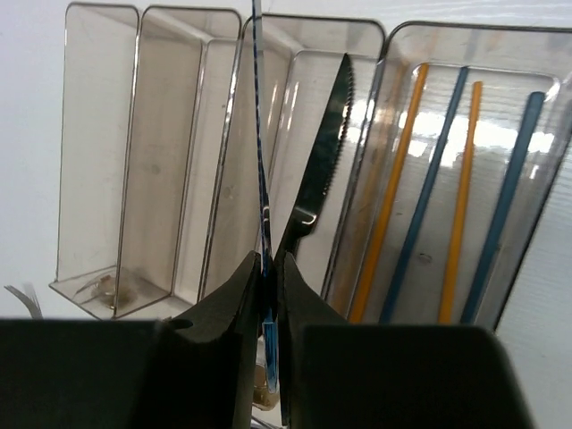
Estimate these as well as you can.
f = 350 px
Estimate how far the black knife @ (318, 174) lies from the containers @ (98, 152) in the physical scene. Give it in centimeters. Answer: 20.9
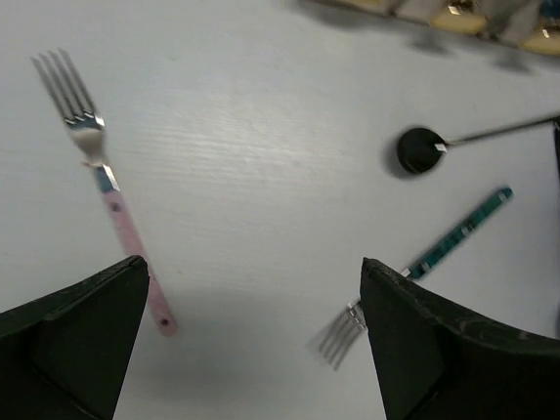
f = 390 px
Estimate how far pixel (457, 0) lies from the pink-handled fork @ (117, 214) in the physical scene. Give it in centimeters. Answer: 29.3
